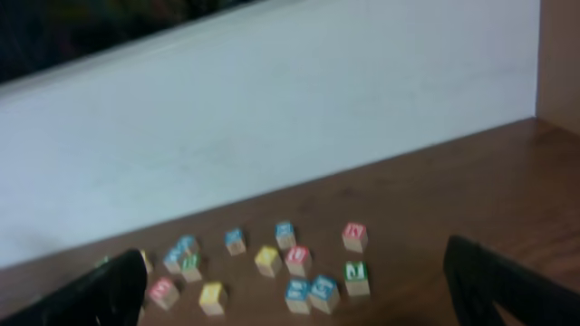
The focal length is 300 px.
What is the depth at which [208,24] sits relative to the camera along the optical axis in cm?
52.8

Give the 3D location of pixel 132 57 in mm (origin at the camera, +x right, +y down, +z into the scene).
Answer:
(-282, -191, 534)

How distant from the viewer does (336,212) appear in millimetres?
564

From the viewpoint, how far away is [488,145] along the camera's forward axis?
2.017 ft

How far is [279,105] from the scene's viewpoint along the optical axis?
59.6cm

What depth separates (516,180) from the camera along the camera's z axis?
1.672 ft

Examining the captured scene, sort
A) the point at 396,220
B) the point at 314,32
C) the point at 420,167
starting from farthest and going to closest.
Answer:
the point at 420,167 → the point at 314,32 → the point at 396,220

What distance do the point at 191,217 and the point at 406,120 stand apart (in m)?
0.530

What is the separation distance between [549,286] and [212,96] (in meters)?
0.573

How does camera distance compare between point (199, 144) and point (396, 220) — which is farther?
point (199, 144)

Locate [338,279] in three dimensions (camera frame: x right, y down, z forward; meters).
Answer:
(0.077, 0.176, 0.437)

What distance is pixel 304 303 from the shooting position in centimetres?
39.3

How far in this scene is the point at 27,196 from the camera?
63.9cm

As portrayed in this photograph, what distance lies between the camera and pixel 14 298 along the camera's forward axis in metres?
0.605

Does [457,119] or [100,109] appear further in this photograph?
[457,119]

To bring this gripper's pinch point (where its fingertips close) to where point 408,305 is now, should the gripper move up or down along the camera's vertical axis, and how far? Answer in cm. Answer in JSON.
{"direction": "down", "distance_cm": 15.1}

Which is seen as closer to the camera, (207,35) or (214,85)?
(207,35)

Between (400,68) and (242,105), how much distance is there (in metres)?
0.324

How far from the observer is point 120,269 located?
0.082 meters

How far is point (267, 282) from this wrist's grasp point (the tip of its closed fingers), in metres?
0.406

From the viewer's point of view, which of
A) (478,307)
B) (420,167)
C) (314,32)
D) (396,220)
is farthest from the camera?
(420,167)

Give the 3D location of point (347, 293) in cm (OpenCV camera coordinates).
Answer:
(8.5, 18.7, 41.3)

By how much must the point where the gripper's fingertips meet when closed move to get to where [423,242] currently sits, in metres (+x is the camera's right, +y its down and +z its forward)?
(0.211, 0.090, 0.358)

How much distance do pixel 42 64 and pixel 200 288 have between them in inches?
20.55

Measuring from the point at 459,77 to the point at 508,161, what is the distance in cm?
19.4

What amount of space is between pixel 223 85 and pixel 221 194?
25.1 cm

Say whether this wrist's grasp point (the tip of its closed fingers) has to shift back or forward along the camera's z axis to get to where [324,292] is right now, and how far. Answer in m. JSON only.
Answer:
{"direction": "forward", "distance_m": 0.295}
